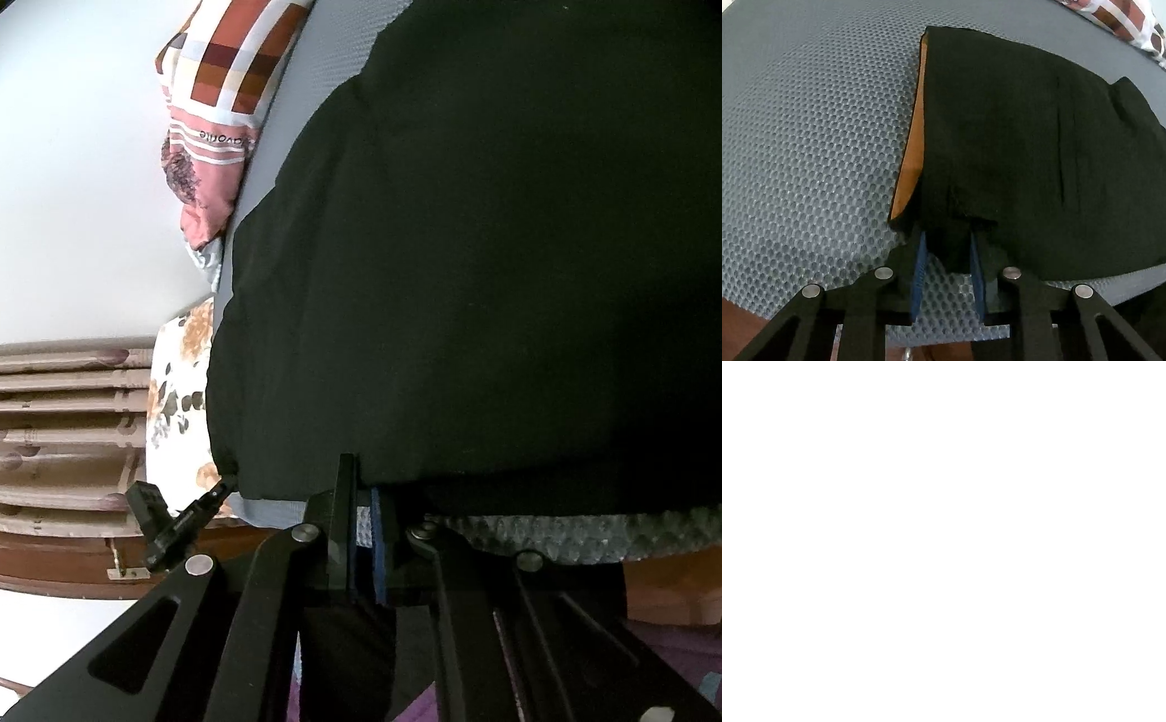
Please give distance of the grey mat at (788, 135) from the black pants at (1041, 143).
17.4 centimetres.

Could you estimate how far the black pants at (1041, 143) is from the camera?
15.5 centimetres.

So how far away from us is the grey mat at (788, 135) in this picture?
13.6 centimetres.

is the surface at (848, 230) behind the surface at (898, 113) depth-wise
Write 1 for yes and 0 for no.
0

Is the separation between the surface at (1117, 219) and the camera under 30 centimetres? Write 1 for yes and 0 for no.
1

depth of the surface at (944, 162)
13.1 centimetres.

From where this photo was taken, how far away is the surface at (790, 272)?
11.1 centimetres.

